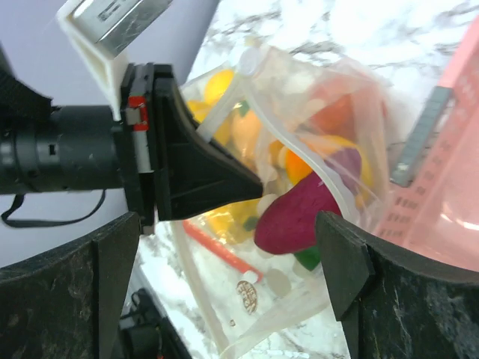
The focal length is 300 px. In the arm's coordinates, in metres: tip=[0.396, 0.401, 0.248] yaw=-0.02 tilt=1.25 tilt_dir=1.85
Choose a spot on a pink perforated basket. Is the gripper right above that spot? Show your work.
Pink perforated basket: pixel (431, 218)
Spot straight below the gripper: (372, 235)
Gap right in the picture ≈ 0.058 m
Gap up in the picture ≈ 0.013 m
Picture right, in the arm's axes = (cos(yaw), sin(yaw)) = (cos(-0.02), sin(-0.02)) = (1.000, -0.020)
Picture up, in the arm's axes = (-sin(yaw), cos(yaw)) = (0.020, 1.000)
Move = gap right * picture right + gap up * picture up = 0.058 * (1.000, -0.020) + 0.013 * (0.020, 1.000) = (0.058, 0.012) m
New position = tip + move = (0.396, 0.401) + (0.058, 0.012) = (0.454, 0.413) m
Distance to move = sqrt(0.058^2 + 0.012^2) = 0.059 m
Lined up (within 0.02 m)? 0.059 >= 0.02, so no
